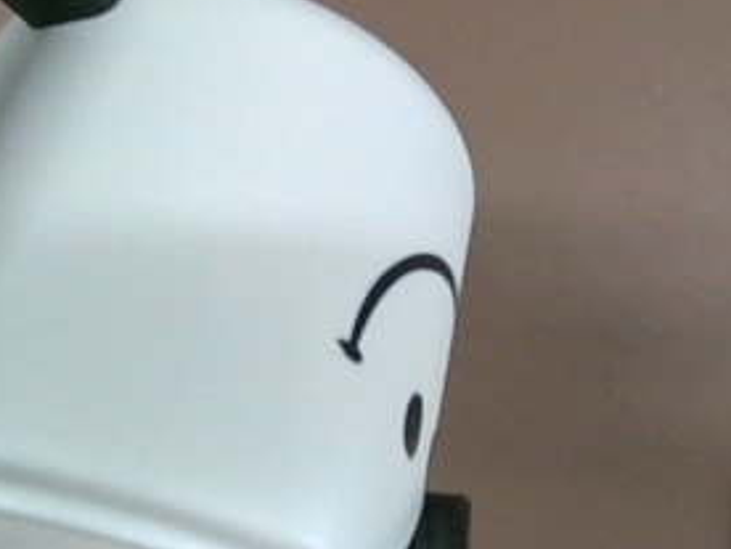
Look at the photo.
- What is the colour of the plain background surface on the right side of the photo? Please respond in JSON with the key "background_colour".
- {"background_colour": "brown"}
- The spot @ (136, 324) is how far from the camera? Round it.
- ~13 centimeters.
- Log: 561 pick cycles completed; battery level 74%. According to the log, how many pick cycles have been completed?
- 561 pick cycles
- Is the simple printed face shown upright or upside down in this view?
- Upside down
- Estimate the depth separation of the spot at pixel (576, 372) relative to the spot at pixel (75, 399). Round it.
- ~37 centimeters.
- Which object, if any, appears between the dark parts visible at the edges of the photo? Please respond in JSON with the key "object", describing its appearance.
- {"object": "smooth white object with rounded corners"}
